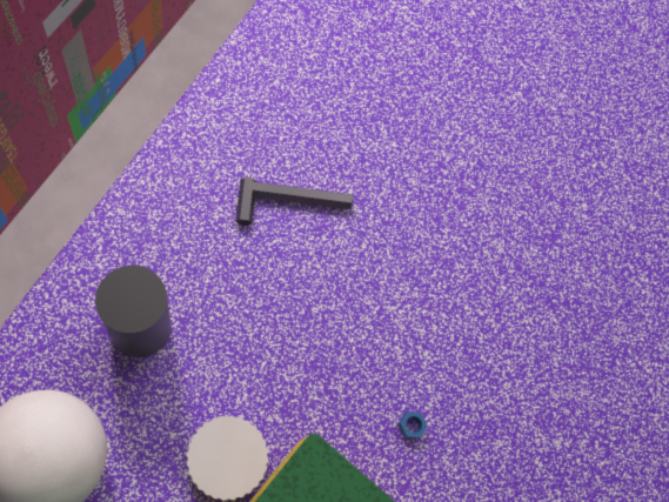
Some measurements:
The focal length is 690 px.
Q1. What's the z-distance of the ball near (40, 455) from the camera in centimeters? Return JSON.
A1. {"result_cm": 28.1}

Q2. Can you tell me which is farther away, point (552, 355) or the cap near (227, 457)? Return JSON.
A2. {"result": "point (552, 355)"}

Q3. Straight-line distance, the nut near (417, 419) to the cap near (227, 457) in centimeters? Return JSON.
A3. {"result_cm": 10.3}

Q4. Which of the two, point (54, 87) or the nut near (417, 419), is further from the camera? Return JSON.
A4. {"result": "point (54, 87)"}

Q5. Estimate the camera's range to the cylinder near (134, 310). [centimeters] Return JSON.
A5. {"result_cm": 30.9}

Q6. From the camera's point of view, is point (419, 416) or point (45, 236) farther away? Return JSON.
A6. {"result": "point (45, 236)"}

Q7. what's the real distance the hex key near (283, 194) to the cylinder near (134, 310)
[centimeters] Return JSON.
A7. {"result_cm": 12.1}

